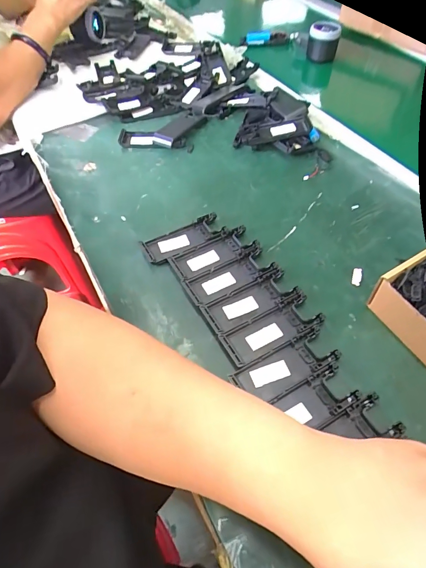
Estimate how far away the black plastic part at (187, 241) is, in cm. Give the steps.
Opposite edges: (143, 249), (216, 216)
Actual size ≈ 9.7 cm
Size in the image = √((216 - 143)² + (249 - 216)²) = 80 px
Focal length ≈ 360 px
Distance = focal length × actual size / size in the image = 360 × 9.7 / 80 = 43.6 cm
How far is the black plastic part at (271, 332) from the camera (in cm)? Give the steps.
Opposite edges: (226, 352), (321, 313)
Actual size ≈ 10.2 cm
Size in the image = √((321 - 226)² + (352 - 313)²) = 103 px
Distance = focal length × actual size / size in the image = 360 × 10.2 / 103 = 35.7 cm
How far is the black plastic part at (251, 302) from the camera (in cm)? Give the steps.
Opposite edges: (210, 326), (297, 288)
Actual size ≈ 10.0 cm
Size in the image = √((297 - 210)² + (326 - 288)²) = 95 px
Distance = focal length × actual size / size in the image = 360 × 10.0 / 95 = 37.9 cm
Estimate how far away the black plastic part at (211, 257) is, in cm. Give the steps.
Opposite edges: (171, 268), (245, 228)
Actual size ≈ 9.8 cm
Size in the image = √((245 - 171)² + (268 - 228)²) = 84 px
Distance = focal length × actual size / size in the image = 360 × 9.8 / 84 = 42.0 cm
